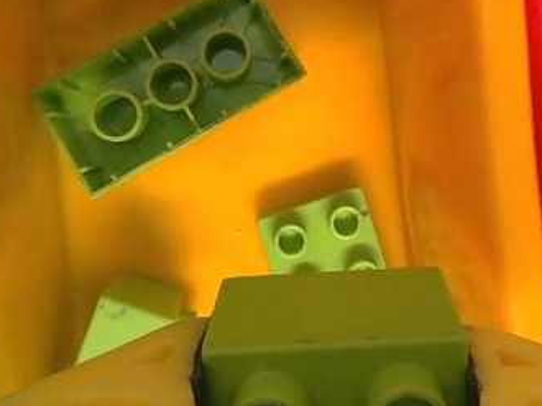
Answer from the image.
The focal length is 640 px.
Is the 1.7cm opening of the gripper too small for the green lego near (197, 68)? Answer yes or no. Yes
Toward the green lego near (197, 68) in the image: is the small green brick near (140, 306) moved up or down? Up
